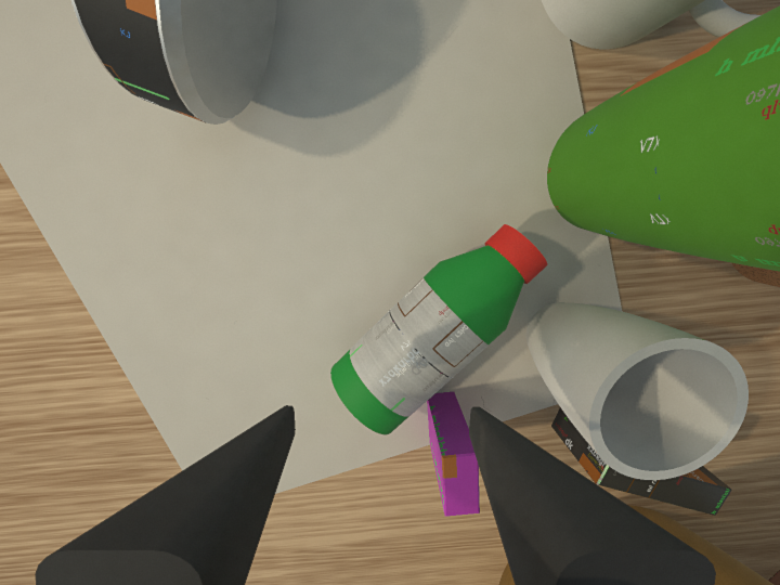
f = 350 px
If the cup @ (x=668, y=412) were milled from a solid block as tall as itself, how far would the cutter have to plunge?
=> around 83 millimeters
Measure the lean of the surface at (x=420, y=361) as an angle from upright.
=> around 85 degrees
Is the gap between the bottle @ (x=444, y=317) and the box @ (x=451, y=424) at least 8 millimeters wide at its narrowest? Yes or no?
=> yes
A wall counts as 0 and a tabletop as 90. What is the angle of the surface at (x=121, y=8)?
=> around 62 degrees
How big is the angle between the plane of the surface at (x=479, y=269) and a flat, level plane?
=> around 47 degrees
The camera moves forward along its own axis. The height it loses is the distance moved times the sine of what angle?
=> around 76 degrees
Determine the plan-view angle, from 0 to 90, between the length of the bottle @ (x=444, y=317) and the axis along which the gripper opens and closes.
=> around 46 degrees
